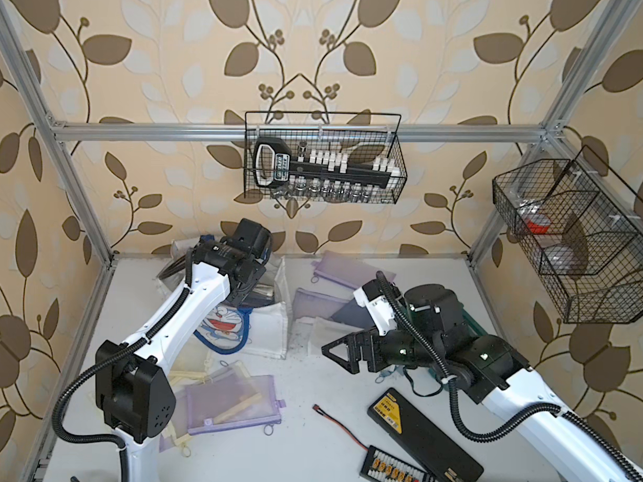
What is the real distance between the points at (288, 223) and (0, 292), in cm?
75.4
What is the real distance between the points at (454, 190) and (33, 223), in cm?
109.6
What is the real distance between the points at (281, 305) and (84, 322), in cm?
65.0
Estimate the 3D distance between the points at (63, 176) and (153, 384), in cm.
78.6
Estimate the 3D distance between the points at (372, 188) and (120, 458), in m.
0.733
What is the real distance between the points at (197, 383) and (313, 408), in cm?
28.6
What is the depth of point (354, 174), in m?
0.840
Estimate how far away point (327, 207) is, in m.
1.126
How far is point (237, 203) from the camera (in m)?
1.112
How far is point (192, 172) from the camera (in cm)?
104.8
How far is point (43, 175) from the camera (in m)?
0.944
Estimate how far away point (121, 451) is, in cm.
55.2
